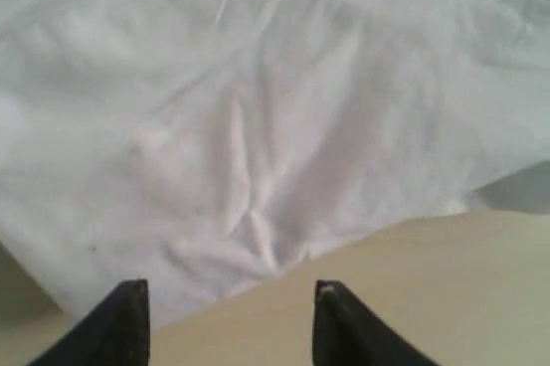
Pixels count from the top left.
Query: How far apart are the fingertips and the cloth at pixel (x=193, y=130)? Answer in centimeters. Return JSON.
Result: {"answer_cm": 6.5}
